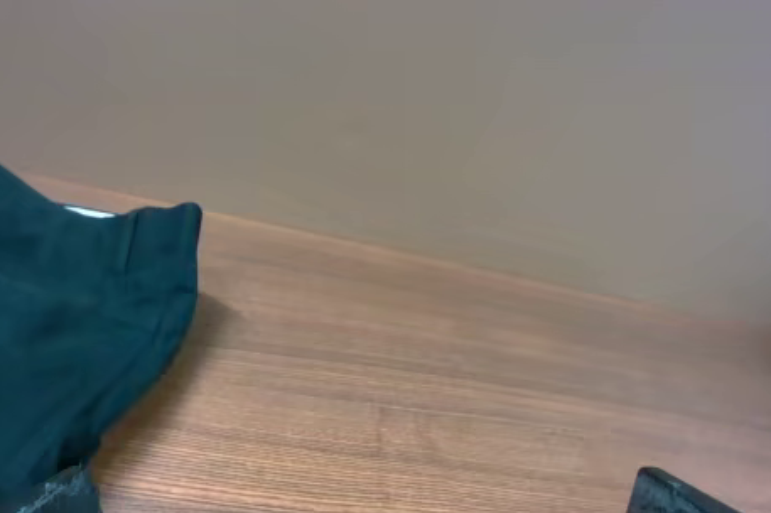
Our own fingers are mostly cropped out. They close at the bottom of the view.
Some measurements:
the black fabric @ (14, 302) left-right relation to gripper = Left.
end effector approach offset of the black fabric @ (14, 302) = 0.219 m.
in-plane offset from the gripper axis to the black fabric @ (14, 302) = 0.212 m left, then 0.072 m down.
